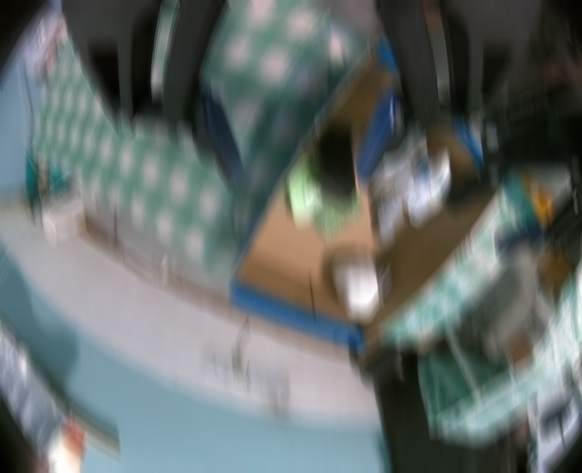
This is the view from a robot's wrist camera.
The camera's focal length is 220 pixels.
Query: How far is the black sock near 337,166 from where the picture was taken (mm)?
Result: 248 mm.
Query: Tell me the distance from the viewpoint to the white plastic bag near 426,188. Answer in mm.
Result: 269 mm.
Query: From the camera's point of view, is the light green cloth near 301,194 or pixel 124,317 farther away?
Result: Pixel 124,317.
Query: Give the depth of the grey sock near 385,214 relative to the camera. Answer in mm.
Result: 296 mm.
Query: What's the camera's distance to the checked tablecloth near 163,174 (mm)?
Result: 288 mm.
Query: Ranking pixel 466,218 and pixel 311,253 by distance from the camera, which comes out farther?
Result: Pixel 311,253.
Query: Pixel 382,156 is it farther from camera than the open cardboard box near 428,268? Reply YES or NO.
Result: NO.
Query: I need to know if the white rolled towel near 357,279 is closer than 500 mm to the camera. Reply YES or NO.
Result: YES.
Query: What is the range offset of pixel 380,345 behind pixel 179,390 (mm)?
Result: 401 mm.
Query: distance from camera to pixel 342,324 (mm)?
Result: 324 mm.
